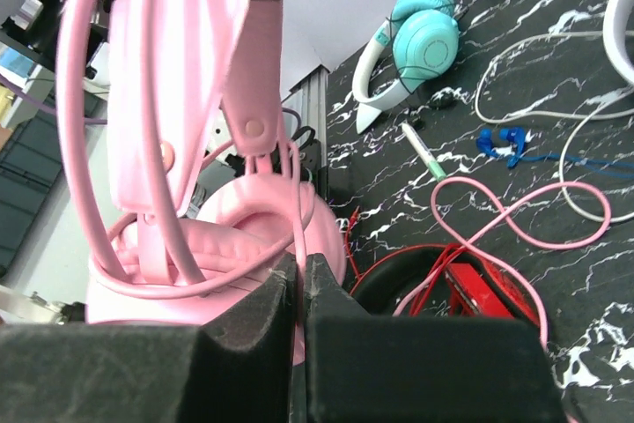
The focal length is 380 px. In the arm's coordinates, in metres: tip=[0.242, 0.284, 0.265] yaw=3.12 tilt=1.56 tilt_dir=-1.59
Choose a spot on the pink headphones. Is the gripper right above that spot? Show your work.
Pink headphones: pixel (180, 37)
Where the gripper would land: (528, 385)
Error right in the picture ≈ 0.009 m (as if seen from straight overhead; perspective puts the point's pixel left of the landing spot)
Error up in the picture ≈ 0.058 m
Picture right, in the arm's axes = (cos(yaw), sin(yaw)) = (cos(3.12), sin(3.12)) = (-1.000, 0.022)
Picture up, in the arm's axes = (-sin(yaw), cos(yaw)) = (-0.022, -1.000)
Move = error right · picture right + error up · picture up = 0.009 · (-1.000, 0.022) + 0.058 · (-0.022, -1.000) = (-0.010, -0.058) m
Goal = tip + move = (0.242, 0.284) + (-0.010, -0.058) = (0.232, 0.226) m
Length of the move = √((-0.010)² + (-0.058)²) = 0.059 m
Lined up (within 0.02 m)? 0.059 ≥ 0.02, so no
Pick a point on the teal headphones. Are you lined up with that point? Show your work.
Teal headphones: pixel (421, 26)
Where the gripper would land: (528, 385)
Error right in the picture ≈ 0.039 m (as if seen from straight overhead; perspective puts the point's pixel left of the landing spot)
Error up in the picture ≈ 0.403 m
Picture right, in the arm's axes = (cos(yaw), sin(yaw)) = (cos(3.12), sin(3.12)) = (-1.000, 0.022)
Picture up, in the arm's axes = (-sin(yaw), cos(yaw)) = (-0.022, -1.000)
Move = error right · picture right + error up · picture up = 0.039 · (-1.000, 0.022) + 0.403 · (-0.022, -1.000) = (-0.048, -0.402) m
Goal = tip + move = (0.242, 0.284) + (-0.048, -0.402) = (0.194, -0.118) m
Length of the move = √((-0.048)² + (-0.402)²) = 0.405 m
Lined up (within 0.02 m)? 0.405 ≥ 0.02, so no
